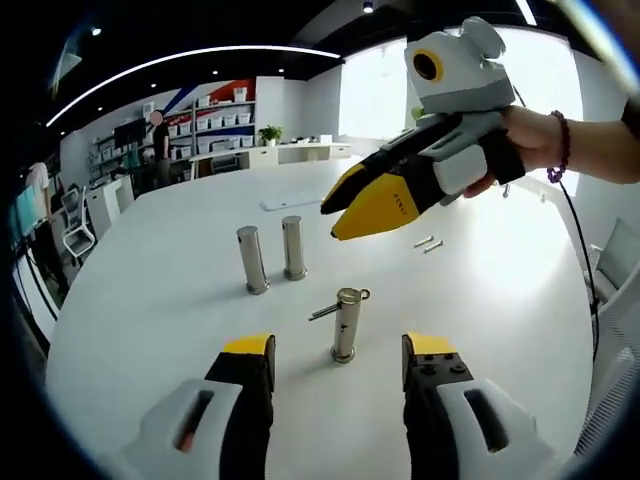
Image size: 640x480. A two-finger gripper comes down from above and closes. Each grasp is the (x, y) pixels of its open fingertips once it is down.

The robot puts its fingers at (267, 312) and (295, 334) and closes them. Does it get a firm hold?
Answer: No

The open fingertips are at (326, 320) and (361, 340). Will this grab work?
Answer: Yes

